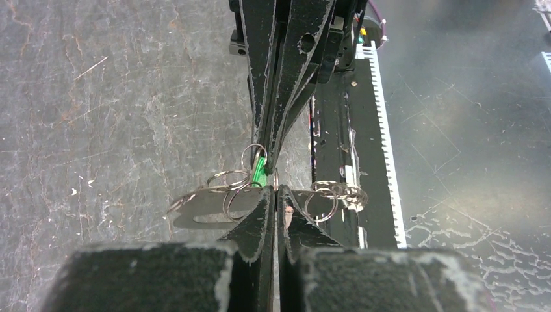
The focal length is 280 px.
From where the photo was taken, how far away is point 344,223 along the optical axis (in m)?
0.404

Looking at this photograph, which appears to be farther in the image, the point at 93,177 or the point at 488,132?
the point at 488,132

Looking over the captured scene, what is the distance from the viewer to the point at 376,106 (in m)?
0.485

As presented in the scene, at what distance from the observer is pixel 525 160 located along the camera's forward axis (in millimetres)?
455

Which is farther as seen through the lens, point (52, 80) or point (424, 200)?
point (52, 80)

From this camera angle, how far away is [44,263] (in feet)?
1.200

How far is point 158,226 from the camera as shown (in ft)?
1.283

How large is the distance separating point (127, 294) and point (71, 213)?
1.513ft

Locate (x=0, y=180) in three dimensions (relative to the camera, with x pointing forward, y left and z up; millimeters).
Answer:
(407, 408, -34)

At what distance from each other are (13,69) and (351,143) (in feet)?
1.954

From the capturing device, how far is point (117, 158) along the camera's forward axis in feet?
1.407

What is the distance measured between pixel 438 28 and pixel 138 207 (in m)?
0.651

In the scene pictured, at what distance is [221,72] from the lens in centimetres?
50.4

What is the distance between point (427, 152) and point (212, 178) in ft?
1.131

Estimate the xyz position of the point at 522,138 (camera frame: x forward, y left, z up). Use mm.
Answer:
(472, -412, 32)

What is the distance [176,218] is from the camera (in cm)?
39.7

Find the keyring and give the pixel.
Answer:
[184, 200]

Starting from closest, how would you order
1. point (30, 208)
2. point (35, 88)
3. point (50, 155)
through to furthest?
point (30, 208)
point (50, 155)
point (35, 88)
